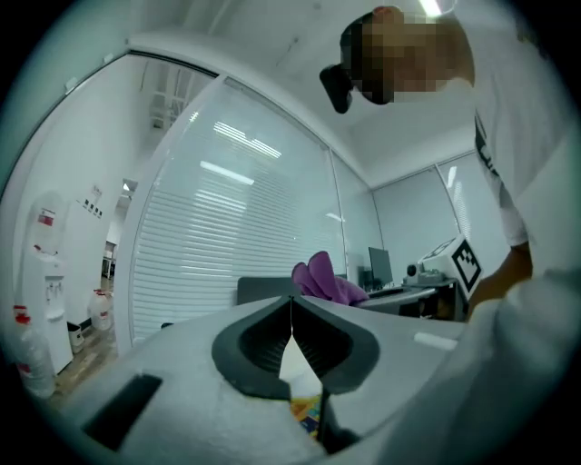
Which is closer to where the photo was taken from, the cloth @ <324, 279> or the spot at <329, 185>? cloth @ <324, 279>
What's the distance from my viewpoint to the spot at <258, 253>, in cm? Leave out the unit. 61.0
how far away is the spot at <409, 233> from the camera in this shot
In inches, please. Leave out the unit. 64.8
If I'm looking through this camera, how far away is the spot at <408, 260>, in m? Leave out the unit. 1.602
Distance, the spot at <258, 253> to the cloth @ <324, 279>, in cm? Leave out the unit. 51.9
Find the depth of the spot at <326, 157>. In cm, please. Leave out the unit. 134.1
